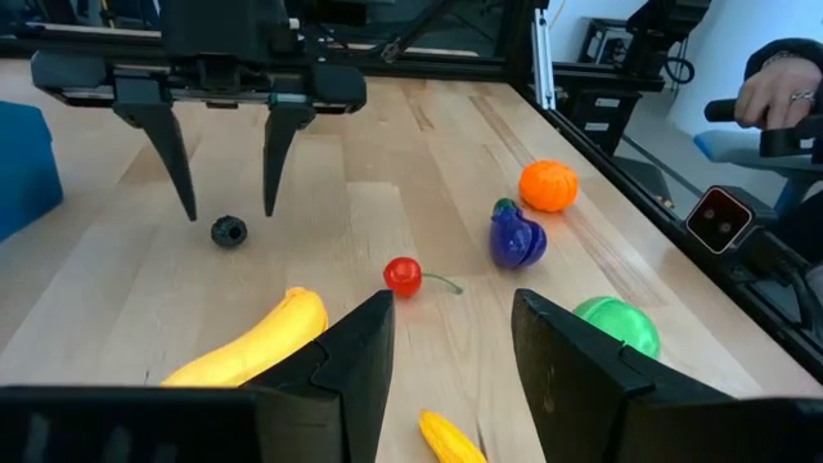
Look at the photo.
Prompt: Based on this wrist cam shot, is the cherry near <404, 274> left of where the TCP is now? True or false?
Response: true

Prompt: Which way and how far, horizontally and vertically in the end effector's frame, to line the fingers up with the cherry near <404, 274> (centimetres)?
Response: left 1.8 centimetres, then down 5.8 centimetres

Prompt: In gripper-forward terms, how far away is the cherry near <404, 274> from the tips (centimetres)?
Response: 14.4 centimetres

